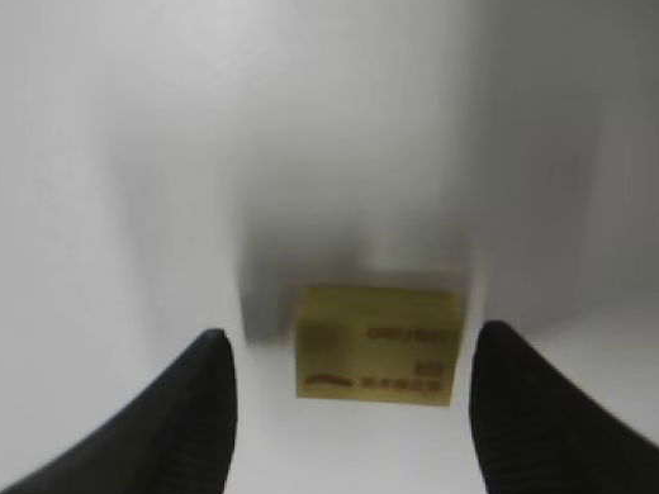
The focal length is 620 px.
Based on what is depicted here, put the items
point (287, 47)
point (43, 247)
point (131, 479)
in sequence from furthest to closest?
point (43, 247), point (287, 47), point (131, 479)

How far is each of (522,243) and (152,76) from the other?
6.9 centimetres

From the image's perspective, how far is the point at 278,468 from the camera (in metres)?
0.14

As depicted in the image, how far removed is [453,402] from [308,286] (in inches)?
1.62

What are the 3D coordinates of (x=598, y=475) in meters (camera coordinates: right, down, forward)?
(0.031, 0.026, 0.070)

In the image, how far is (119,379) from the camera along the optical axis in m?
0.13

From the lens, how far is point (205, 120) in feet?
0.34

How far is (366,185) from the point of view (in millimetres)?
108

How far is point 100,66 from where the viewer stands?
0.10 meters

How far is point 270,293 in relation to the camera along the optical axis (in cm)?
12.1

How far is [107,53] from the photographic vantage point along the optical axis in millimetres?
100

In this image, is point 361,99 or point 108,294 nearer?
point 361,99

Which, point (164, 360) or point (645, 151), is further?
point (164, 360)

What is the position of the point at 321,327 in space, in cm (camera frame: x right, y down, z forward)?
(-0.2, 1.5, 11.6)

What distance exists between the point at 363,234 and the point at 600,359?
5.5 centimetres

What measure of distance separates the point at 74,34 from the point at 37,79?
1.0cm

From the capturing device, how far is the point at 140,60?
0.328 ft

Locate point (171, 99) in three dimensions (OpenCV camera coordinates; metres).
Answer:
(-0.026, -0.024, 0.103)

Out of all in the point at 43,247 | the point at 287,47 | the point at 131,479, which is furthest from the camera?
the point at 43,247

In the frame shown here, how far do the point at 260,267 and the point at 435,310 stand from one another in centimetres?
3.4

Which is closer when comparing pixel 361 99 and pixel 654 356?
pixel 361 99

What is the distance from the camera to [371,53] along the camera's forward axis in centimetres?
9.7

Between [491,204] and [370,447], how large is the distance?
64 millimetres
